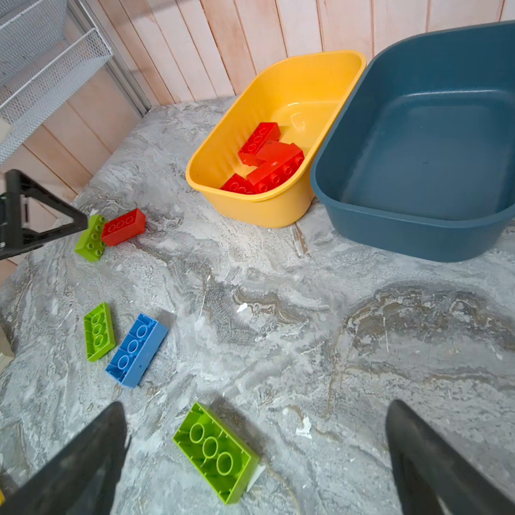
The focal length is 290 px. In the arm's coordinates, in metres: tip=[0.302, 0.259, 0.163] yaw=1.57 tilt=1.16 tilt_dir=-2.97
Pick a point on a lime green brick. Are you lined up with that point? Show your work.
Lime green brick: at (90, 247)
Going straight down, the gripper lands at: (339, 461)
Offset right in the picture ≈ -0.327 m
Offset up in the picture ≈ 0.260 m
Picture right, in the arm's axes = (cos(yaw), sin(yaw)) = (cos(1.57), sin(1.57)) = (0.001, 1.000)
Picture up, in the arm's axes = (-sin(yaw), cos(yaw)) = (-1.000, 0.001)
Move = offset right × picture right + offset up × picture up = -0.327 × (0.001, 1.000) + 0.260 × (-1.000, 0.001) = (-0.260, -0.327) m
Goal = tip + move = (0.302, 0.259) + (-0.260, -0.327) = (0.042, -0.068) m
Length of the move = √((-0.260)² + (-0.327)²) = 0.418 m
Lined up (within 0.02 m)? 0.418 ≥ 0.02, so no
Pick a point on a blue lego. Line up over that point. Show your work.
Blue lego: at (127, 367)
Going straight down, the gripper lands at: (339, 461)
Offset right in the picture ≈ -0.198 m
Offset up in the picture ≈ 0.079 m
Picture right, in the arm's axes = (cos(yaw), sin(yaw)) = (cos(1.57), sin(1.57)) = (0.001, 1.000)
Picture up, in the arm's axes = (-sin(yaw), cos(yaw)) = (-1.000, 0.001)
Move = offset right × picture right + offset up × picture up = -0.198 × (0.001, 1.000) + 0.079 × (-1.000, 0.001) = (-0.079, -0.198) m
Goal = tip + move = (0.302, 0.259) + (-0.079, -0.198) = (0.223, 0.061) m
Length of the move = √((-0.079)² + (-0.198)²) = 0.213 m
Lined up before the move (within 0.02 m)? 0.213 ≥ 0.02, so no
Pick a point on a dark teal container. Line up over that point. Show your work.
Dark teal container: at (430, 163)
Going straight down, the gripper lands at: (339, 461)
Offset right in the picture ≈ 0.140 m
Offset up in the picture ≈ 0.243 m
Picture right, in the arm's axes = (cos(yaw), sin(yaw)) = (cos(1.57), sin(1.57)) = (0.001, 1.000)
Picture up, in the arm's axes = (-sin(yaw), cos(yaw)) = (-1.000, 0.001)
Move = offset right × picture right + offset up × picture up = 0.140 × (0.001, 1.000) + 0.243 × (-1.000, 0.001) = (-0.243, 0.140) m
Goal = tip + move = (0.302, 0.259) + (-0.243, 0.140) = (0.059, 0.399) m
Length of the move = √((-0.243)² + 0.140²) = 0.280 m
Lined up before the move (within 0.02 m)? 0.280 ≥ 0.02, so no
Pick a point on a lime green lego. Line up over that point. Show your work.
Lime green lego: at (98, 328)
Going straight down, the gripper lands at: (339, 461)
Offset right in the picture ≈ -0.271 m
Offset up in the picture ≈ 0.135 m
Picture right, in the arm's axes = (cos(yaw), sin(yaw)) = (cos(1.57), sin(1.57)) = (0.001, 1.000)
Picture up, in the arm's axes = (-sin(yaw), cos(yaw)) = (-1.000, 0.001)
Move = offset right × picture right + offset up × picture up = -0.271 × (0.001, 1.000) + 0.135 × (-1.000, 0.001) = (-0.135, -0.271) m
Goal = tip + move = (0.302, 0.259) + (-0.135, -0.271) = (0.167, -0.012) m
Length of the move = √((-0.135)² + (-0.271)²) = 0.303 m
Lined up before the move (within 0.02 m)? 0.303 ≥ 0.02, so no
